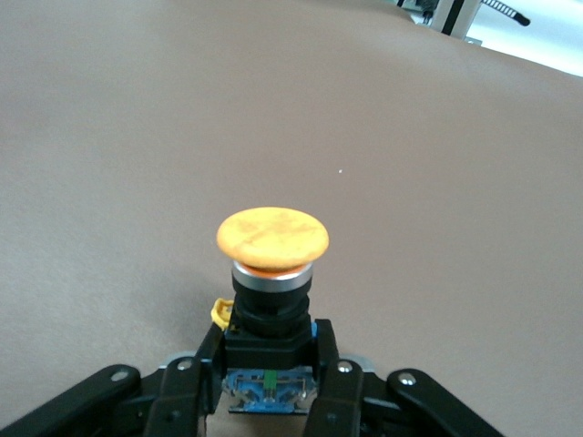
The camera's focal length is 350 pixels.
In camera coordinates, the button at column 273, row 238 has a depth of 11.2 cm.
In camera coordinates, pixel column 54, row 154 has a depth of 25.5 cm.
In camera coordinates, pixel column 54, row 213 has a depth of 22.2 cm.
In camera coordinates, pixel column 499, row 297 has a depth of 20.9 cm.
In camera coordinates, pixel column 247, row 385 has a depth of 12.9 cm.
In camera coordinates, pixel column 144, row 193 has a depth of 23.8 cm.
